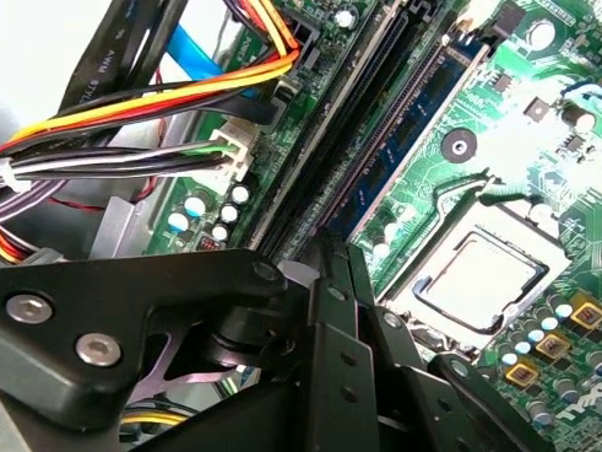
viewer distance to the silver processor socket located at [492, 258] = 7 inches
